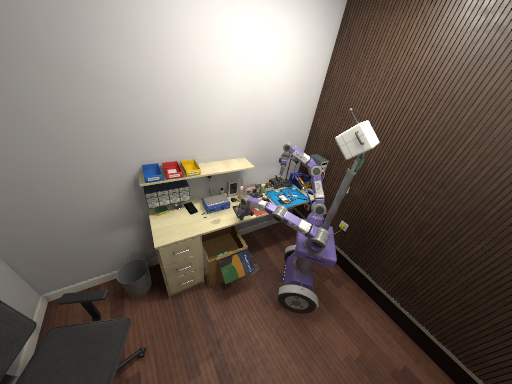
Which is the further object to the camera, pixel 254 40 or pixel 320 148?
pixel 320 148

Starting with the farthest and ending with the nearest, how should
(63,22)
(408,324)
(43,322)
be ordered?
(408,324) → (43,322) → (63,22)

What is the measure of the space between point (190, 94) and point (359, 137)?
1.116 meters

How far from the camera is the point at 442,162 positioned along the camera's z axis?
3.904 ft

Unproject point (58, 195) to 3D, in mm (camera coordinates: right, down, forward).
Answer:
(-1298, 23, 1214)

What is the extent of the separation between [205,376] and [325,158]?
209.7 cm

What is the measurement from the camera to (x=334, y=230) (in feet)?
6.663

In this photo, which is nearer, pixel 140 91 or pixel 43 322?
pixel 140 91

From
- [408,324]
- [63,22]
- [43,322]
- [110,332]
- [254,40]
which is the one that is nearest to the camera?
[63,22]

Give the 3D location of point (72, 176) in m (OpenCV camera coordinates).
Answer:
(-1.188, -0.100, 1.196)

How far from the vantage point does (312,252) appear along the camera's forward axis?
53.44 inches

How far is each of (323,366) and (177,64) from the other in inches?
95.03

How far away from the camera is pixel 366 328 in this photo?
171.2 cm

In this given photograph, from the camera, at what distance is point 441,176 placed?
1198 millimetres

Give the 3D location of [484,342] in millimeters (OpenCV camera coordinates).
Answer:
(1470, 968, 1188)

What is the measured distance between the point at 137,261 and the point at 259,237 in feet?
4.481

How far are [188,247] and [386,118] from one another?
71.28 inches

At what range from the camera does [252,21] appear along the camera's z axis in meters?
1.229

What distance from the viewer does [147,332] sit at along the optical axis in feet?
4.886

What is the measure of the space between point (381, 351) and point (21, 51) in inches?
119.25

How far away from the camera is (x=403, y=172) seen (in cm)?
137.3

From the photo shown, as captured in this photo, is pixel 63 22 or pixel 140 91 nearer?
pixel 63 22

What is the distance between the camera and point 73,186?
4.030ft
